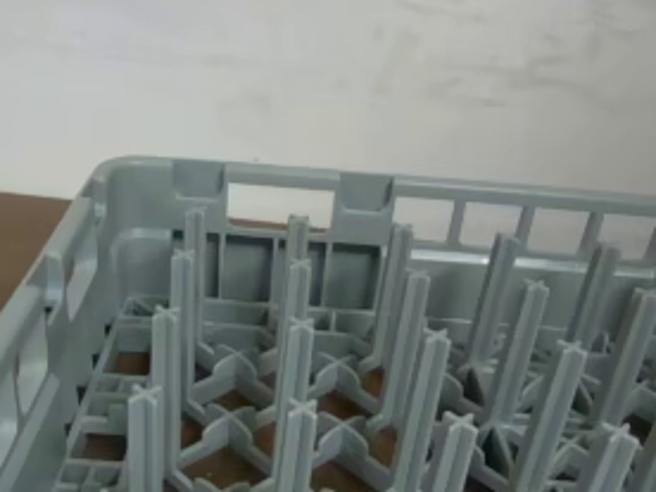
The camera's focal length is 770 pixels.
Q: How far back from the spot at (x=65, y=395) is the spot at (x=623, y=60) along the optical axis? I need it in mm. Use a full sentence.
A: Depth-wise, the spot at (x=623, y=60) exceeds the spot at (x=65, y=395) by 246 mm.
Q: Tell me: the spot at (x=188, y=229) or the spot at (x=8, y=108), which is nearer the camera? Use a full sentence.
A: Looking at the spot at (x=188, y=229) and the spot at (x=8, y=108), what sits nearer the lens is the spot at (x=188, y=229).
Q: Is the spot at (x=642, y=177) less than 1000 mm out from the lens?
A: yes
Q: How far is the spot at (x=110, y=39) from me, looking through this camera? I need it in mm. Use a full sentence.
A: The spot at (x=110, y=39) lies at roughly 583 mm from the camera.
Q: From the camera, how far is the spot at (x=459, y=317)? I need it in mm. Answer in a sentence.
A: The camera's distance to the spot at (x=459, y=317) comes out to 471 mm.
Q: If I drew a straight line from the spot at (x=642, y=177) to the spot at (x=8, y=108), how long would it be? I need it in mm. Use a full sentence.
A: Measured point to point, the spot at (x=642, y=177) and the spot at (x=8, y=108) are 495 mm apart.
Q: What's the spatial distance between the spot at (x=459, y=317) and the spot at (x=623, y=60)? I need it in mm. Use a full sentence.
A: As the crow flies, the spot at (x=459, y=317) to the spot at (x=623, y=60) is 241 mm.
